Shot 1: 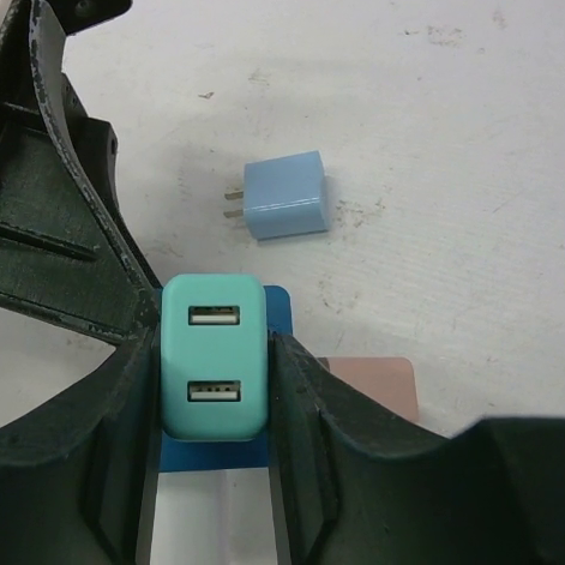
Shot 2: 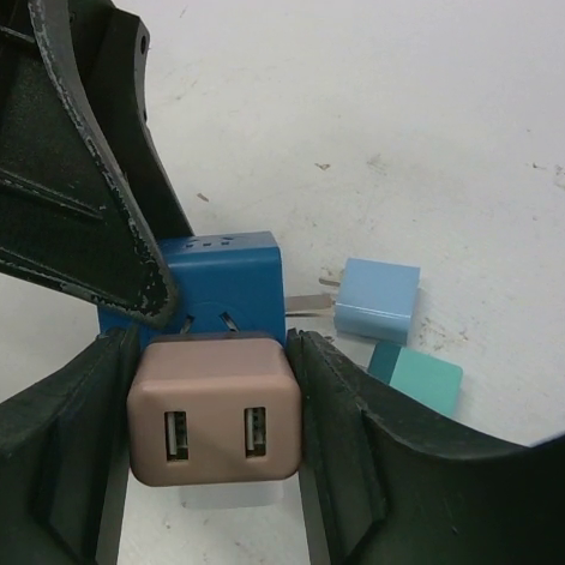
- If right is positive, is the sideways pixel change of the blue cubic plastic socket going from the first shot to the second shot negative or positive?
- Positive
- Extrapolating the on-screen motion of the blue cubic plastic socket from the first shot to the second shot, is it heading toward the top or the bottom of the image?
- The bottom
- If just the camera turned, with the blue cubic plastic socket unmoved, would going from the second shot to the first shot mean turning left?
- No
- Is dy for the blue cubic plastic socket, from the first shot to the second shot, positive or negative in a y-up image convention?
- Negative
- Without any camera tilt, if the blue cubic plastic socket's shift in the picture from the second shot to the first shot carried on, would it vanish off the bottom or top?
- Top
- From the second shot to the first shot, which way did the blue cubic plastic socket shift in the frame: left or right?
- Left
